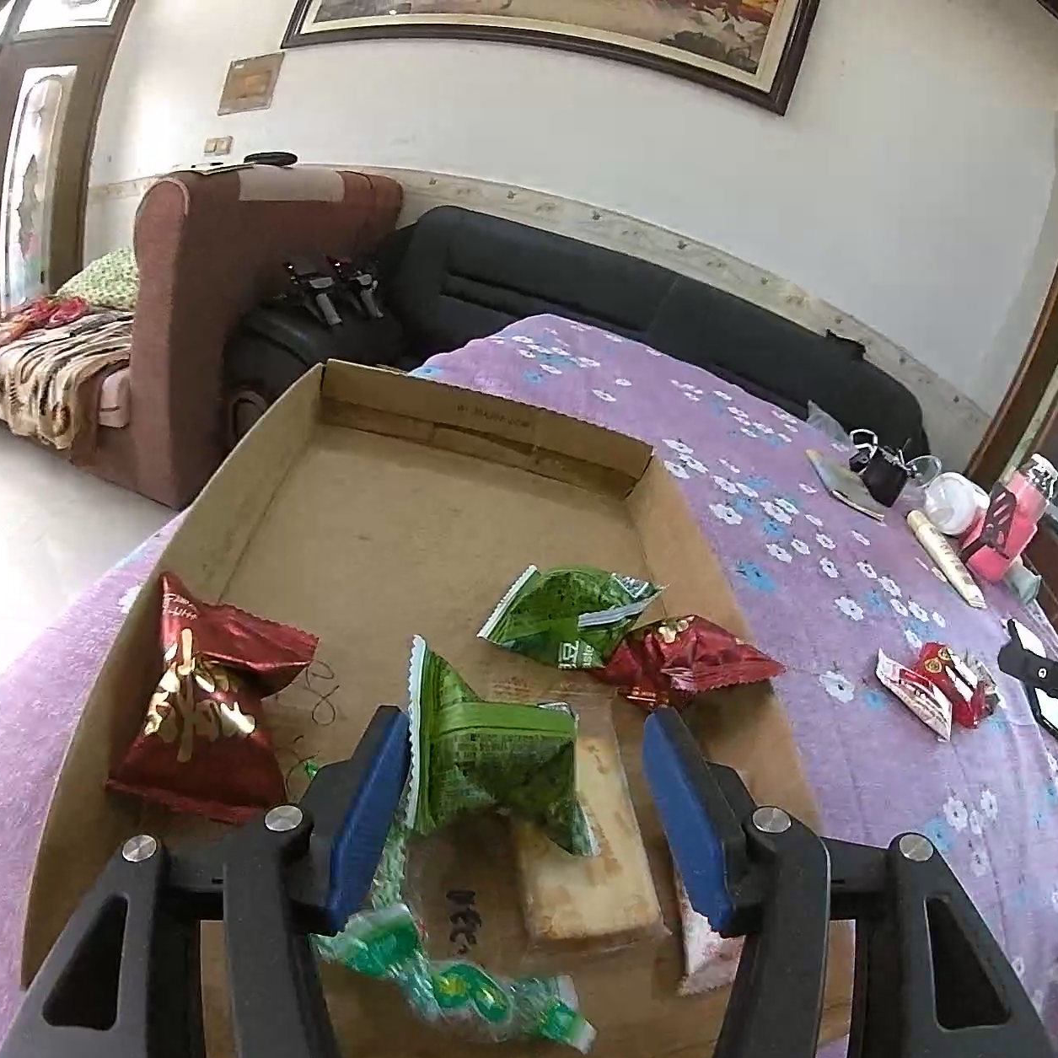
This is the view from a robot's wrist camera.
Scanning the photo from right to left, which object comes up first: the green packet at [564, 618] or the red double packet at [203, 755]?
the green packet
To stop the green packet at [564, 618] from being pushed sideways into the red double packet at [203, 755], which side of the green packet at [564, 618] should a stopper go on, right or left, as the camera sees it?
left
